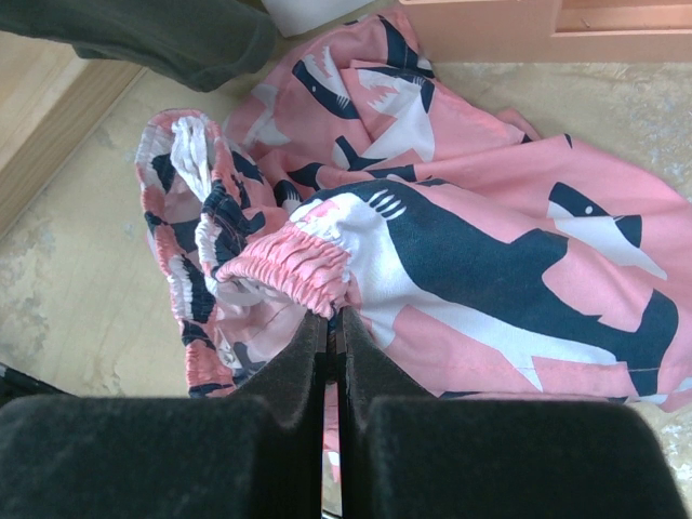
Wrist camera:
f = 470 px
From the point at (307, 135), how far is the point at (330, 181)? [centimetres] 4.4cm
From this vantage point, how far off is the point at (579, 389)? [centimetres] 21.7cm
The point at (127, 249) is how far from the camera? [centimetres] 43.6cm
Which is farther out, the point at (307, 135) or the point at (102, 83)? the point at (102, 83)
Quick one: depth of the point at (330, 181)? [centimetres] 31.8cm
